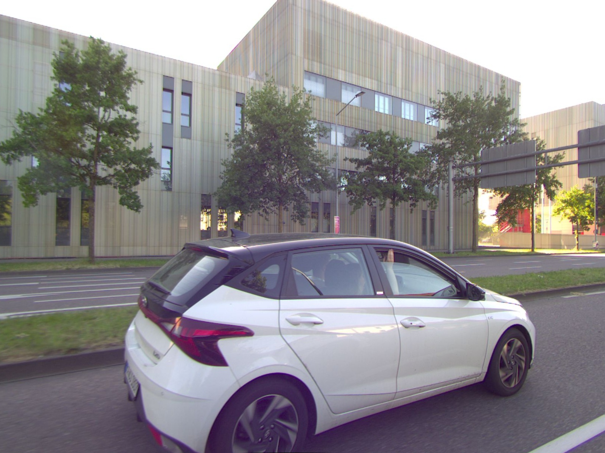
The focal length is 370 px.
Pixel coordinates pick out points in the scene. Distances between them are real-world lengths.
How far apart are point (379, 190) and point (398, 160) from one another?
8.90 feet

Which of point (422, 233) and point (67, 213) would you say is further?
point (422, 233)

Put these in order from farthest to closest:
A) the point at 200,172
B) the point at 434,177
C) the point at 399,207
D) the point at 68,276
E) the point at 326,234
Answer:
the point at 399,207
the point at 434,177
the point at 326,234
the point at 200,172
the point at 68,276

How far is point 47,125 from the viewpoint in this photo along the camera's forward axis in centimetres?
1544

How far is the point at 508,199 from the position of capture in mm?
39351

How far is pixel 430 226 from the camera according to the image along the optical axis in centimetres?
4157

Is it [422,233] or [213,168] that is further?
[422,233]

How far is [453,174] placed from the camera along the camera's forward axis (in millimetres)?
36288

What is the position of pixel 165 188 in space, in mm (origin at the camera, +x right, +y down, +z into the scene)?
(-9604, -2521, 25676)

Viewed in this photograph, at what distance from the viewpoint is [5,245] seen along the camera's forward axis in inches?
818

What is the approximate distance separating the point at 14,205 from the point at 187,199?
10092 mm

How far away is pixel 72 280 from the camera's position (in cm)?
1128

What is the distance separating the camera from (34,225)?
21.5 meters

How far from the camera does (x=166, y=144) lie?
25.8 metres

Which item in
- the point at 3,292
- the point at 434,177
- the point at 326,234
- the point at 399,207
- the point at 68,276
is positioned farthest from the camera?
the point at 399,207

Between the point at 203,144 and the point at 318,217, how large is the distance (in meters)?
11.5

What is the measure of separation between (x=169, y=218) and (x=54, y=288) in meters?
17.0

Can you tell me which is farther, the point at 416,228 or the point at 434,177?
the point at 416,228

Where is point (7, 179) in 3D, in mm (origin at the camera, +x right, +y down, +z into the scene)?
(-16996, -2597, 20892)

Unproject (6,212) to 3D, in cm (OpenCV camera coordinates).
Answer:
(-1714, -78, 2103)

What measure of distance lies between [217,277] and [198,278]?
18 cm

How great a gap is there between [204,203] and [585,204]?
161 ft

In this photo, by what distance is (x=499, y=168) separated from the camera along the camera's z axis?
93.8ft
